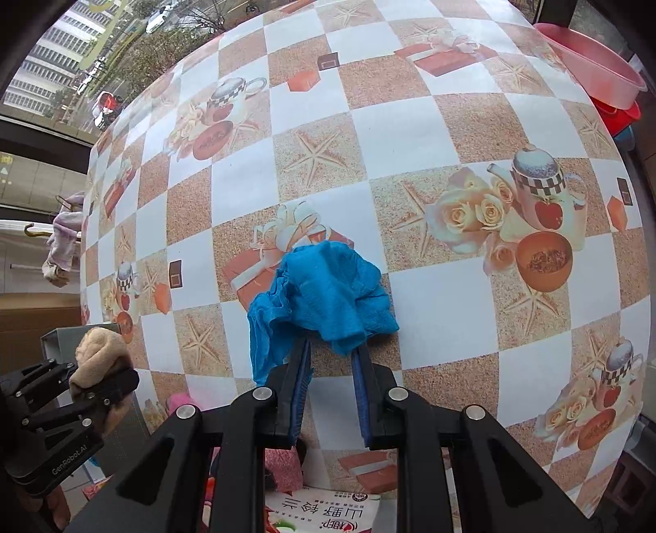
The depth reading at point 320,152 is 16.8 cm.
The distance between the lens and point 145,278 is 22.0 cm.
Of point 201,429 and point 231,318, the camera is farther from point 231,318.
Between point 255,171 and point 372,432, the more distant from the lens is point 255,171.
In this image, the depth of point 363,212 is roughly 15.9 cm.
